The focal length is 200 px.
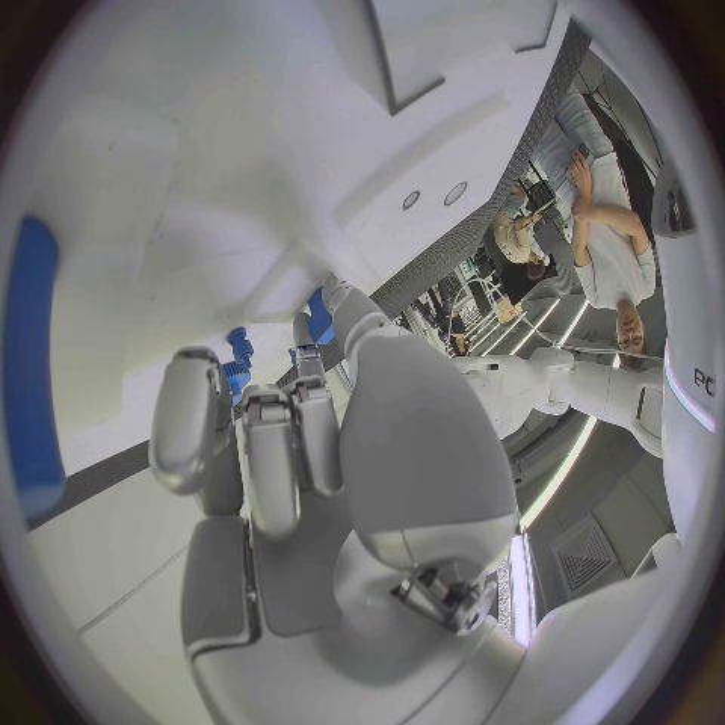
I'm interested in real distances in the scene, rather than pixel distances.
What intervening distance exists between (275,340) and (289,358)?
0.08 meters

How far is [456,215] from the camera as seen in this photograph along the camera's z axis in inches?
6.69

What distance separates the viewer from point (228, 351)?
0.14 m

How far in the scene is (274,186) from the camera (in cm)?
6.1

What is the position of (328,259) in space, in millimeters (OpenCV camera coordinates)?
(-16, -52, 121)

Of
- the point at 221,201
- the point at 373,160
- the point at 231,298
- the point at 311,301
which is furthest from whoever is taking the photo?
the point at 311,301

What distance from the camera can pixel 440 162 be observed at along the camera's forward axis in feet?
0.28

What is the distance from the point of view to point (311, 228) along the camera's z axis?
9.2 cm

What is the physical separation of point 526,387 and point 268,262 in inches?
14.53

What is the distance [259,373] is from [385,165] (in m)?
0.22

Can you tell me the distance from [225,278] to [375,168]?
0.267ft

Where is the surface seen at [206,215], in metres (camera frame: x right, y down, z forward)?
(-0.050, -0.040, 0.051)

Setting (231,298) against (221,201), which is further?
(231,298)

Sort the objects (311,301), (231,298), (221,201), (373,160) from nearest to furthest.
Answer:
(221,201)
(373,160)
(231,298)
(311,301)

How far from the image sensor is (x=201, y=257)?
62 mm

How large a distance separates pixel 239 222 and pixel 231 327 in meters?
0.07

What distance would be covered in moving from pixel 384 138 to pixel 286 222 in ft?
0.17

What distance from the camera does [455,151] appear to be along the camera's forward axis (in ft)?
0.27

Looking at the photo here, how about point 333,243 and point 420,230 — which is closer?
point 333,243

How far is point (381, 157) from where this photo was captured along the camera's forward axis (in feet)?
0.24

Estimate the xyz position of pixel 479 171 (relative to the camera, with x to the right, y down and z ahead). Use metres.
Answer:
(0.096, -0.118, 0.112)

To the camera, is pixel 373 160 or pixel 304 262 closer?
pixel 373 160

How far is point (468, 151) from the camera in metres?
0.09
